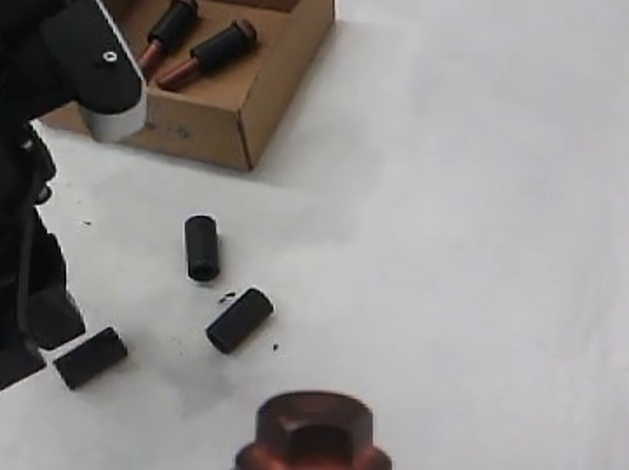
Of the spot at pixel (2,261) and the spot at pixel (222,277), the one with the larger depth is the spot at pixel (222,277).
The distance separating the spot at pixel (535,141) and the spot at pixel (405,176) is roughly 81 millimetres.
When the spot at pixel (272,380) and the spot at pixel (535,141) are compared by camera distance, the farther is the spot at pixel (535,141).
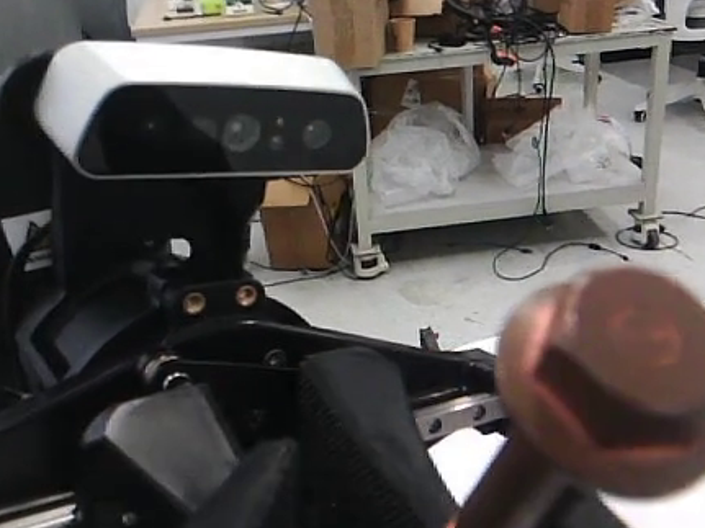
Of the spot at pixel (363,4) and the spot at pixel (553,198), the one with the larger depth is the spot at pixel (553,198).
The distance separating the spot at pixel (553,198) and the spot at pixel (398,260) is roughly 506 millimetres.
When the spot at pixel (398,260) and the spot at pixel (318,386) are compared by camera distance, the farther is the spot at pixel (398,260).
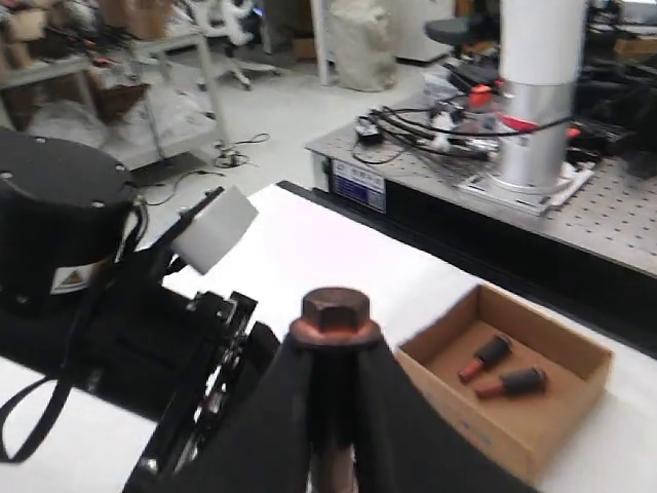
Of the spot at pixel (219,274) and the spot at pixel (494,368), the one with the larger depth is the spot at pixel (219,274).
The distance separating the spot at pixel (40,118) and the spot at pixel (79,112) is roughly 160 millimetres.
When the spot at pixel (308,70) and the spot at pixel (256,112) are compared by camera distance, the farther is the spot at pixel (308,70).
